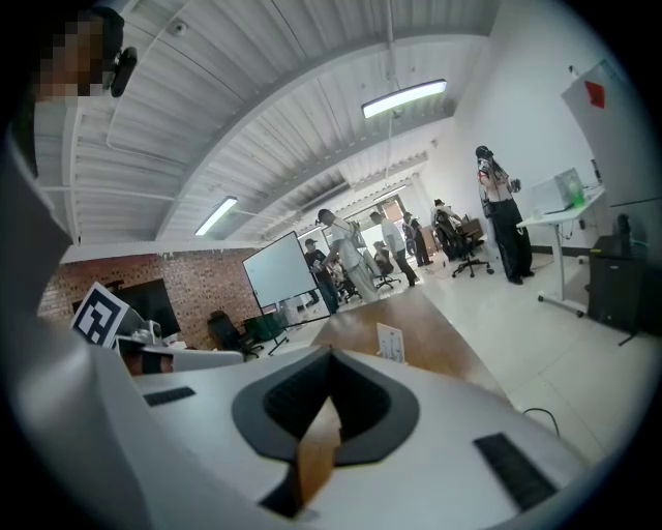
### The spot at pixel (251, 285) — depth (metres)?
2.68 m.

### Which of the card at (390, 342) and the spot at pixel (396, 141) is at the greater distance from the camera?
The spot at pixel (396, 141).

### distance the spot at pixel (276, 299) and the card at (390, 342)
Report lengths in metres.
2.42 m.

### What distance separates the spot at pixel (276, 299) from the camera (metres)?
2.49 m.

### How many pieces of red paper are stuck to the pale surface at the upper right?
One.

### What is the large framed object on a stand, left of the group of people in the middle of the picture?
It is a whiteboard.

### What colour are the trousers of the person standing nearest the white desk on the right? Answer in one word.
Black

